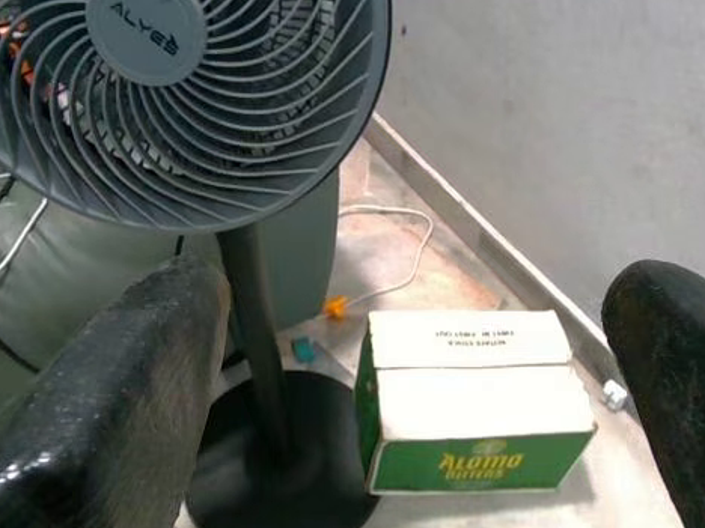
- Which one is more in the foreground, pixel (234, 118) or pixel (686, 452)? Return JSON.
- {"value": "pixel (686, 452)"}
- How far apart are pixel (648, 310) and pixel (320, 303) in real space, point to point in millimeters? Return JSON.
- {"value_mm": 939}
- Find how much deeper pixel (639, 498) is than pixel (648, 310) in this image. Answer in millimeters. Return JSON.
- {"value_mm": 779}
